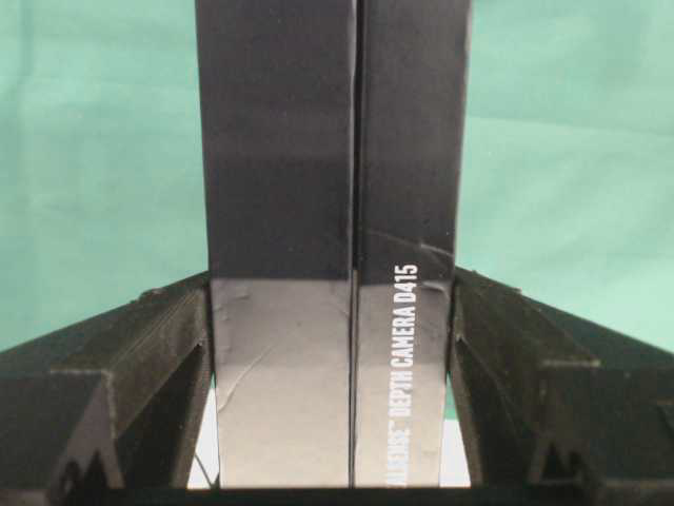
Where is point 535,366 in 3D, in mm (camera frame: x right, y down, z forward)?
(28, 14, 96)

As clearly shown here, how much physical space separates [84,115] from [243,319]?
0.381 meters

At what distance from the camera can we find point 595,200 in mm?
477

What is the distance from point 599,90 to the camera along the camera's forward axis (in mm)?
452

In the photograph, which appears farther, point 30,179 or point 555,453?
point 30,179

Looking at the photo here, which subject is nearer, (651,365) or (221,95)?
(651,365)

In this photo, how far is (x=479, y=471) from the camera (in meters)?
0.124

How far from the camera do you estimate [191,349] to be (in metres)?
0.131

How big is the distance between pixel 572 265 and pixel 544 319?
405 mm

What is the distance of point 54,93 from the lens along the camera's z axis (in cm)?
46.5

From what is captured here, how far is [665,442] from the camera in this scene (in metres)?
0.078

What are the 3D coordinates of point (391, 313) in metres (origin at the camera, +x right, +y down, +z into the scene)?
(0.012, 0.010, 0.139)

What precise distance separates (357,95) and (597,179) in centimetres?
39.3

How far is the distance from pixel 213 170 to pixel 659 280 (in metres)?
0.449

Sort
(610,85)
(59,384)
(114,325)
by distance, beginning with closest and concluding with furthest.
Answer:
(59,384)
(114,325)
(610,85)

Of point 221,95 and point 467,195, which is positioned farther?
point 467,195

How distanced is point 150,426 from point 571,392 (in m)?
0.074

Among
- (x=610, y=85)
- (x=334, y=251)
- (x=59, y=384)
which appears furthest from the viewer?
(x=610, y=85)

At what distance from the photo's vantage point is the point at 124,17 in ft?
1.451

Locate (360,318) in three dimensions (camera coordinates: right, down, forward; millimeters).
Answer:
(6, 11, 140)

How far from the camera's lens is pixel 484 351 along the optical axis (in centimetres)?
11.9

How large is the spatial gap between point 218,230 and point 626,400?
7.8 cm

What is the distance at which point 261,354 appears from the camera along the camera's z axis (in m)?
0.142
